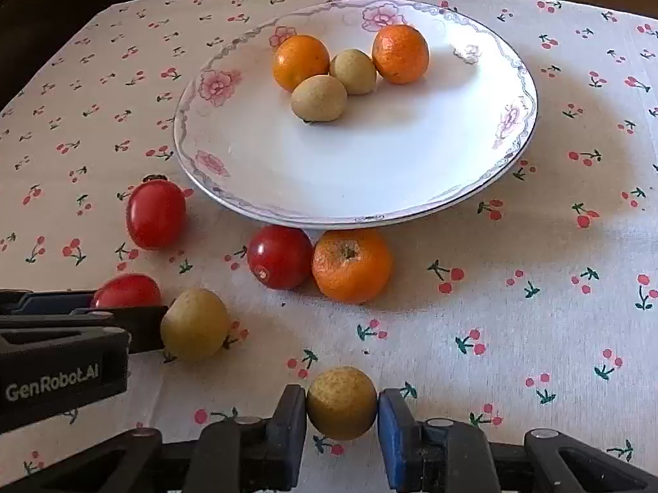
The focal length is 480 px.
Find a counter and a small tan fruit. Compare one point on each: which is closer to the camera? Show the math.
Counter: at (657, 199), depth ≈ 20.7 cm
Small tan fruit: at (341, 402), depth ≈ 13.8 cm
Compare the depths: 13.8 < 20.7
Answer: small tan fruit
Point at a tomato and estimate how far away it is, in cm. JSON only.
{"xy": [279, 256], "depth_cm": 19.7}
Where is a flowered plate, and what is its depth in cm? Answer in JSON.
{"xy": [367, 188], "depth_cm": 22.6}
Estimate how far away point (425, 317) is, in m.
0.198
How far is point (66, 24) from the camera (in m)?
0.404
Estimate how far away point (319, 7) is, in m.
0.271
